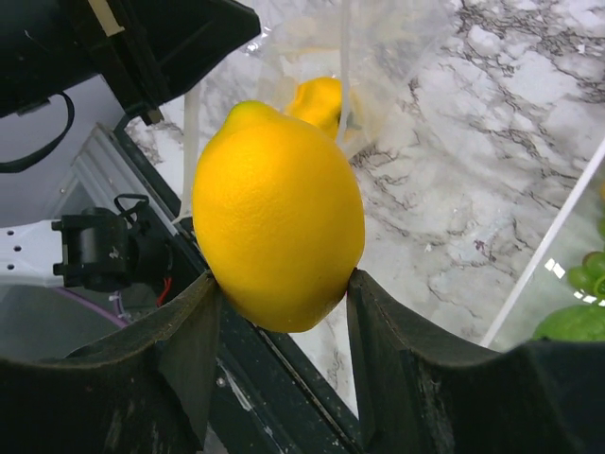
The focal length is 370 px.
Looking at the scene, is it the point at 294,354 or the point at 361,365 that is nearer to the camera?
the point at 361,365

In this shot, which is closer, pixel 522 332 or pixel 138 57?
pixel 138 57

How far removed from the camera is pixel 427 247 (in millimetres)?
366

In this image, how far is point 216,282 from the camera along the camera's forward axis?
0.423 feet

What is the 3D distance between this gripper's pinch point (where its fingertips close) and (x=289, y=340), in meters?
0.293

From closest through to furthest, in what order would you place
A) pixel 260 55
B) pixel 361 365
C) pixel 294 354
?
pixel 361 365 → pixel 294 354 → pixel 260 55

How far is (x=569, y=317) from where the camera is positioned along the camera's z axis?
26.0cm

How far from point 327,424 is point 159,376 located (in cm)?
36.7

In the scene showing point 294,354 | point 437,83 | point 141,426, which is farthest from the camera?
point 294,354

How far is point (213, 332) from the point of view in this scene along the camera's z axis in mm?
108

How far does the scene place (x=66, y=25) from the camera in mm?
157

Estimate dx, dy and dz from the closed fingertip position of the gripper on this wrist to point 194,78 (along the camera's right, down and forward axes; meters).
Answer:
(-0.060, -0.109, 0.070)

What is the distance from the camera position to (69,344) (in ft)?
1.926

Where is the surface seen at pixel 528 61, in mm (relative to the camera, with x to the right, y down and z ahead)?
(211, -159, 346)

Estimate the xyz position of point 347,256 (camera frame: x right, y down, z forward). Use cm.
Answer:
(1.4, 0.9, 12.8)

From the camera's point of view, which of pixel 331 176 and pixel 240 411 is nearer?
pixel 331 176

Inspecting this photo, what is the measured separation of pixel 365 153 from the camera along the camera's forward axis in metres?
0.408

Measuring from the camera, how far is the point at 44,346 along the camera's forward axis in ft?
2.019

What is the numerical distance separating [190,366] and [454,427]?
6.4 cm

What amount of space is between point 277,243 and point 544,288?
0.982ft

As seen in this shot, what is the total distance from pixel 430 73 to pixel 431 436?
0.400 meters

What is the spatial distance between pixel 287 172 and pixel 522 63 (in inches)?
13.65

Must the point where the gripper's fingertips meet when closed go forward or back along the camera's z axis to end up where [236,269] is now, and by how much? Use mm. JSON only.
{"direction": "back", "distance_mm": 30}

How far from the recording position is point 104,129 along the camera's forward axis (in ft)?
2.064

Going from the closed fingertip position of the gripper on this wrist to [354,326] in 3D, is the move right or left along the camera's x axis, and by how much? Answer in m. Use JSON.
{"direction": "right", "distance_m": 0.022}

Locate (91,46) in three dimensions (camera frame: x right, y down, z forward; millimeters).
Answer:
(-93, -79, 159)

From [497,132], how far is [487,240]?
10.4 centimetres
